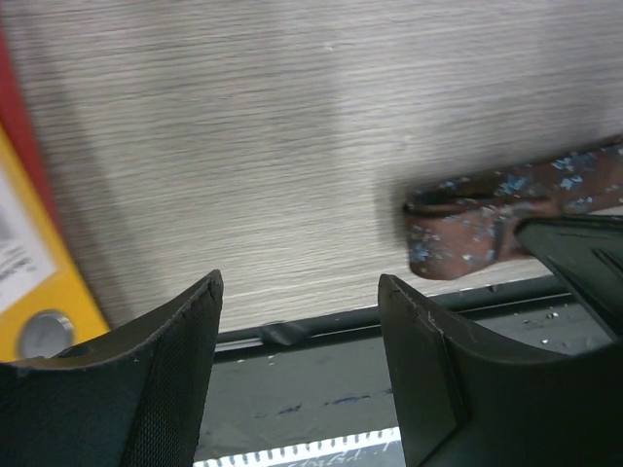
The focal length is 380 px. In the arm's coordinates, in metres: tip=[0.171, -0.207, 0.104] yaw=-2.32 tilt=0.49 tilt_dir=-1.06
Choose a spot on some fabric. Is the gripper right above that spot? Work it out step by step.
Fabric: at (463, 219)
Spot straight below the gripper: (279, 204)
Gap right in the image ≈ 0.105 m
Gap up in the image ≈ -0.003 m
Image right, in the arm's axes = (cos(yaw), sin(yaw)) = (cos(-2.32), sin(-2.32)) = (-0.681, -0.732)
Image up, in the arm's axes = (-sin(yaw), cos(yaw)) = (0.732, -0.681)
Move = gap right · image right + gap up · image up = 0.105 · (-0.681, -0.732) + (-0.003) · (0.732, -0.681) = (-0.074, -0.075) m
Goal = tip + move = (0.171, -0.207) + (-0.074, -0.075) = (0.097, -0.282) m
Length of the move = √((-0.074)² + (-0.075)²) = 0.105 m
Lined up (within 0.02 m)? 0.105 ≥ 0.02, so no
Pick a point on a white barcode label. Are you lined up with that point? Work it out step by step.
White barcode label: at (26, 265)
Spot straight below the gripper: (279, 204)
Gap right in the image ≈ -0.117 m
Gap up in the image ≈ -0.002 m
Image right, in the arm's axes = (cos(yaw), sin(yaw)) = (cos(-2.32), sin(-2.32)) = (-0.681, -0.732)
Image up, in the arm's axes = (-sin(yaw), cos(yaw)) = (0.732, -0.681)
Move = gap right · image right + gap up · image up = -0.117 · (-0.681, -0.732) + (-0.002) · (0.732, -0.681) = (0.078, 0.087) m
Goal = tip + move = (0.171, -0.207) + (0.078, 0.087) = (0.249, -0.120) m
Length of the move = √(0.078² + 0.087²) = 0.117 m
Lined up (within 0.02 m)? 0.117 ≥ 0.02, so no
